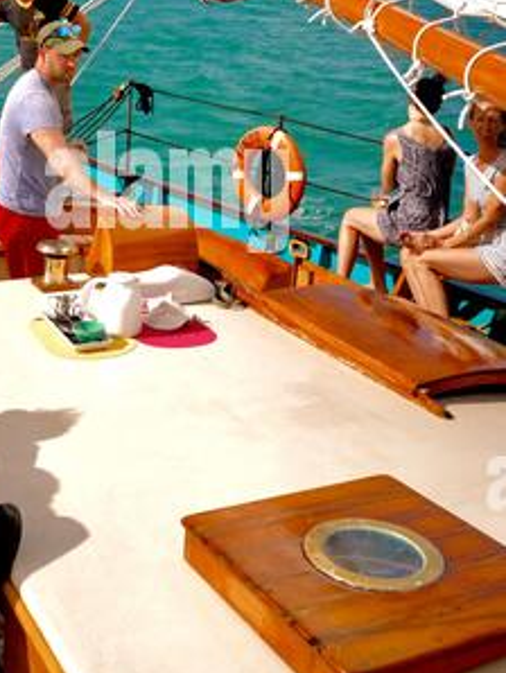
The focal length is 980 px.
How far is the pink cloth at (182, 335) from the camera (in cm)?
276.0
